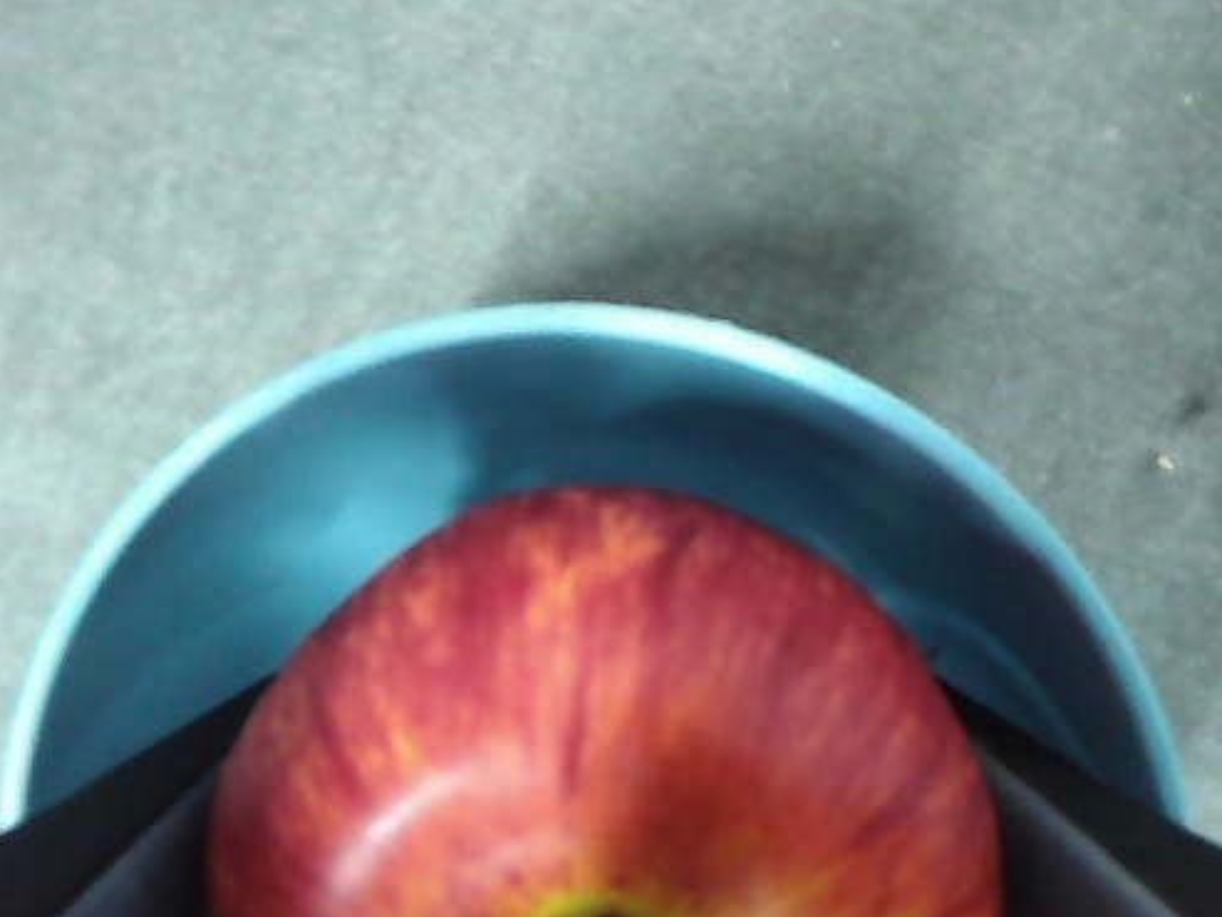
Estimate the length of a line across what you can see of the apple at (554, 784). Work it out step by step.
Actual size ≈ 6.4 cm
Endpoints: (219, 784), (982, 784)
Apparent size = 982 − 219 = 763 px
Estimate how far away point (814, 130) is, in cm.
15.7
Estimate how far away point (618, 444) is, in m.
0.14
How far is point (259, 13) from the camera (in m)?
0.16
